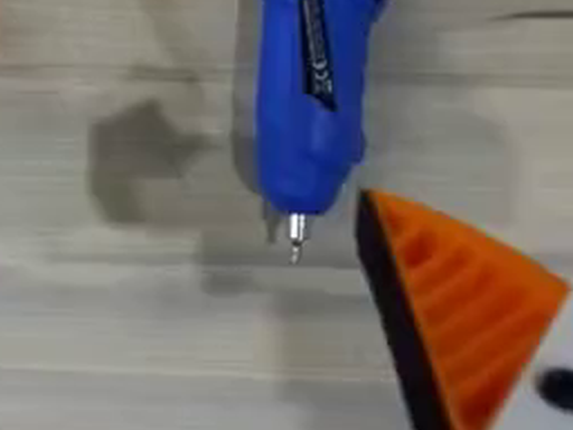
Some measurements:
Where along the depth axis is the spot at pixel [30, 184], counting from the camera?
Estimated at 38.2 cm.
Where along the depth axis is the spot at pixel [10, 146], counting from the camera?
Estimated at 37.7 cm.
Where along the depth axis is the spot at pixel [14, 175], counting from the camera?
Estimated at 38.0 cm.
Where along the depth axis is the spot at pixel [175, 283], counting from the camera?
Estimated at 40.0 cm.
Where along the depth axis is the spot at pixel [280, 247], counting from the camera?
Estimated at 40.1 cm.
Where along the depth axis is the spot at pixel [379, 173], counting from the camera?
Estimated at 39.8 cm.
